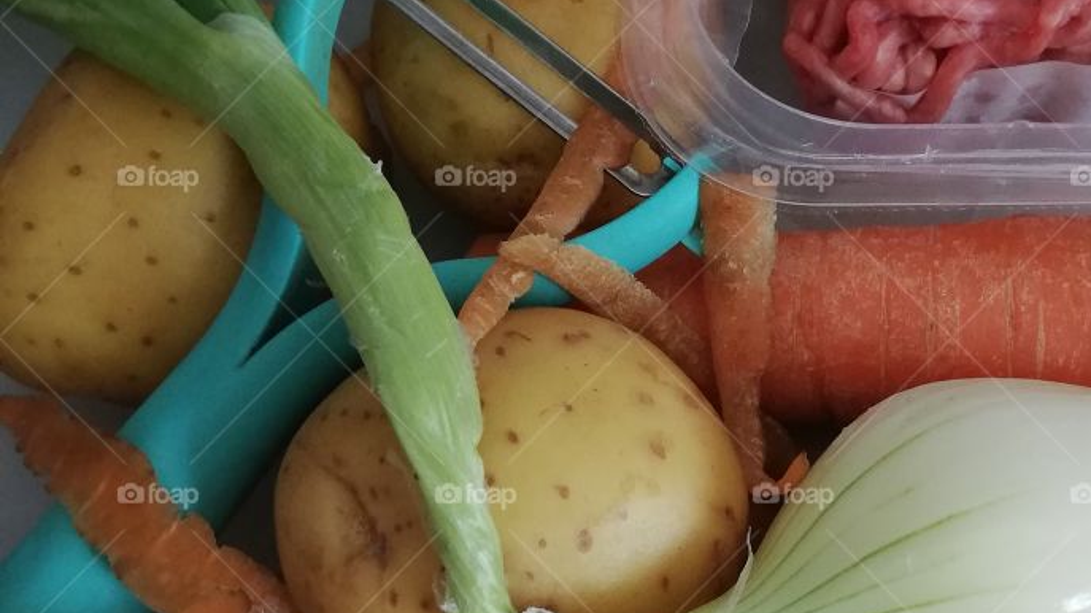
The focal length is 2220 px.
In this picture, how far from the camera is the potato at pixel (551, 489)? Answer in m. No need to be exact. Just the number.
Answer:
0.31
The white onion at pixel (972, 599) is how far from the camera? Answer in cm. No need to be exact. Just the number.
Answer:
31
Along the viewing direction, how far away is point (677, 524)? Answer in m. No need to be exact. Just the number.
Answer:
0.32
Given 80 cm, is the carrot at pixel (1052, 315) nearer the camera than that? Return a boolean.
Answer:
True
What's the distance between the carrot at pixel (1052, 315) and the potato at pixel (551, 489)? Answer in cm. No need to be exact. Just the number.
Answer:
9
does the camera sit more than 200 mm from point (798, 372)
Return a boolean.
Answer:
True
